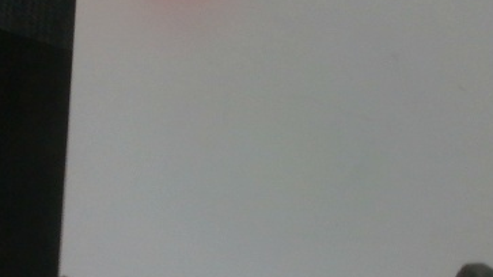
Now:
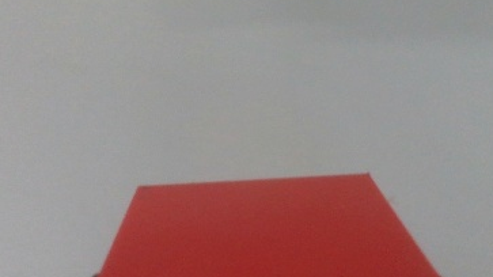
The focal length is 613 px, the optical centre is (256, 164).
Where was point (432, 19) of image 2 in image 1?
out of view
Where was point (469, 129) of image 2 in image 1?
out of view
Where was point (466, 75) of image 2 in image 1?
out of view
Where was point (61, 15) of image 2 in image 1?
out of view
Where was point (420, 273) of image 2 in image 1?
on the gripper
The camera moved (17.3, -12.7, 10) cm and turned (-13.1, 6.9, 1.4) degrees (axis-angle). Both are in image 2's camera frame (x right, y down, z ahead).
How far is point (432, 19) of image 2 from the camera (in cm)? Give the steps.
Same point in image 1: out of view, so can't triangulate
Depth ≈ 20.8 cm
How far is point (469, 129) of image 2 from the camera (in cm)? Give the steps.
Same point in image 1: out of view, so can't triangulate
Depth ≈ 21.9 cm
